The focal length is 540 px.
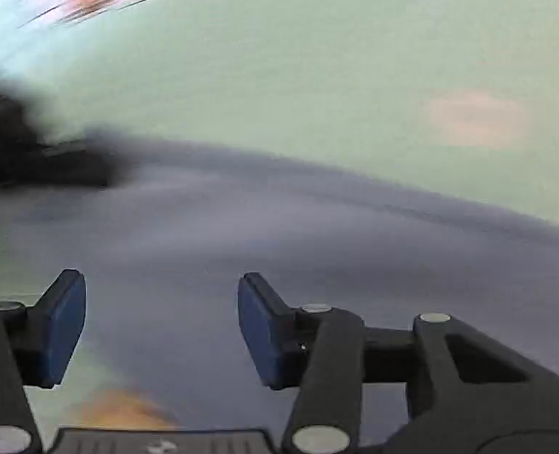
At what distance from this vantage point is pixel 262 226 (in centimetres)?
22.5

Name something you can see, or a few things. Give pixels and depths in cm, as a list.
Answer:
- spread garment [417, 248]: 20.7 cm
- quilt [309, 45]: 31.5 cm

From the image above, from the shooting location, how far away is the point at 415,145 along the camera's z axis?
10.14 inches

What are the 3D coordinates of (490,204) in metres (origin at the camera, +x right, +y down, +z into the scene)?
(0.096, -0.007, 0.232)

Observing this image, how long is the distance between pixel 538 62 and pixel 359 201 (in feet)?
0.530

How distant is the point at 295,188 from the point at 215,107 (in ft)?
0.277

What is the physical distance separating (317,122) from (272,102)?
0.097 feet

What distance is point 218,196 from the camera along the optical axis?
0.237m

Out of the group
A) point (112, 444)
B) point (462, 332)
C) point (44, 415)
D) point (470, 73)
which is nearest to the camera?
point (112, 444)

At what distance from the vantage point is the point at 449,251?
0.204 metres

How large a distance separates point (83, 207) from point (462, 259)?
0.171 metres

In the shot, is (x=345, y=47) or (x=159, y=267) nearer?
(x=159, y=267)

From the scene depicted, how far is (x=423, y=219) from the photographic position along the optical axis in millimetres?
214

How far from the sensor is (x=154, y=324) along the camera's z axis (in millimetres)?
205

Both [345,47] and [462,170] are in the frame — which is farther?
[345,47]

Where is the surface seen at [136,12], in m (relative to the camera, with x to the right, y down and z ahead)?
(-0.102, -0.157, 0.366)

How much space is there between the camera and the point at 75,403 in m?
0.190

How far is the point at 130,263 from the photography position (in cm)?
22.4
